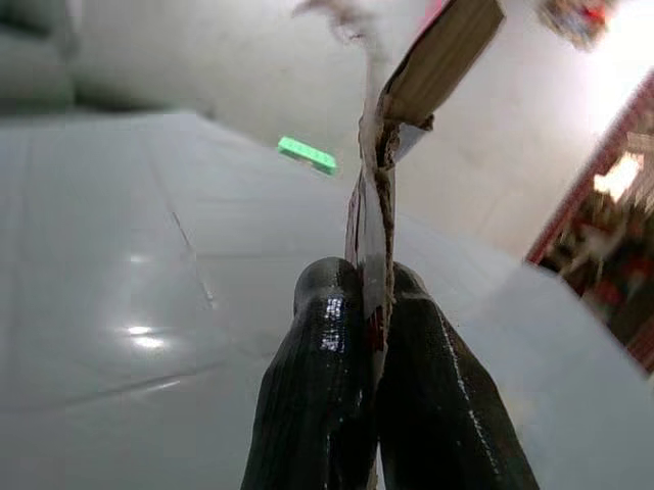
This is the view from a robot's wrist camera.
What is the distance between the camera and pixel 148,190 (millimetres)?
394 mm

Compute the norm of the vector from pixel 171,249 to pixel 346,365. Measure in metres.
0.279 m

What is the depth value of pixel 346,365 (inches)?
2.5 in

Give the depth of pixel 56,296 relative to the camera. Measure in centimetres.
22.1 cm

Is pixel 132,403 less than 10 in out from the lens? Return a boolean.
true

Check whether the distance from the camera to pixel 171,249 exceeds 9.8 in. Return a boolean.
true

